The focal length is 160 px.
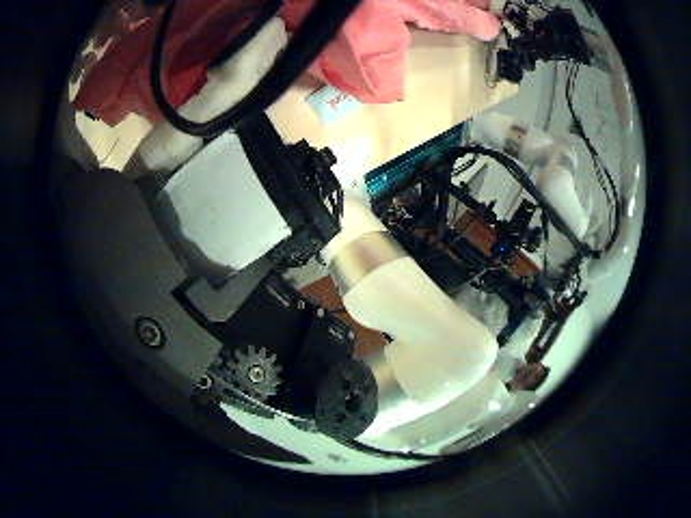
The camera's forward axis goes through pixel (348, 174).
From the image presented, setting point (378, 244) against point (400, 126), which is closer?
point (378, 244)

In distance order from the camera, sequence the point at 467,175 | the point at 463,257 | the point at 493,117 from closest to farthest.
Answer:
the point at 493,117 → the point at 463,257 → the point at 467,175

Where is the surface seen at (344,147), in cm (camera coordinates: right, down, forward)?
(-0.5, -3.3, 20.0)

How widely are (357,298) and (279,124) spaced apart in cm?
18.9

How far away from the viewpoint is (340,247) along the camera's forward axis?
0.586 feet

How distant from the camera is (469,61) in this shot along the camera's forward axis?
0.22 m

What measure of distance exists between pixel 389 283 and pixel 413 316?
37 millimetres

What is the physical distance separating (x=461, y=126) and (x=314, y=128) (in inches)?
15.76

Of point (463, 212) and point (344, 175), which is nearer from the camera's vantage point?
point (344, 175)

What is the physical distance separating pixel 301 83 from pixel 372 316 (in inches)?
9.10

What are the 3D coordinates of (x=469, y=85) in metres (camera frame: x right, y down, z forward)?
(0.243, -0.179, 0.250)

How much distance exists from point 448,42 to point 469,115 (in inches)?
6.96

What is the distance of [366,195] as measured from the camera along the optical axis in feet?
1.02

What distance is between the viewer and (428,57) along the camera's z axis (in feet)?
0.60

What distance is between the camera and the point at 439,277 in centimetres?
52.8

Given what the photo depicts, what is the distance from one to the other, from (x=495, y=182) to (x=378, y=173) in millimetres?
1393

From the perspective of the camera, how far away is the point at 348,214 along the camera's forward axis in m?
0.21

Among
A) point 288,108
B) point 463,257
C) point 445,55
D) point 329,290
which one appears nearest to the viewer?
point 288,108

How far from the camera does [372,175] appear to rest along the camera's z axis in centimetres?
31.3

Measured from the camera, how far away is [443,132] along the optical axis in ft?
1.16

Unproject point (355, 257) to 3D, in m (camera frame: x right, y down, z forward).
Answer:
(0.008, 0.088, 0.162)

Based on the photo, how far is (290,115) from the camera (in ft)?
0.50

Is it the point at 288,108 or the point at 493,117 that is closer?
the point at 288,108
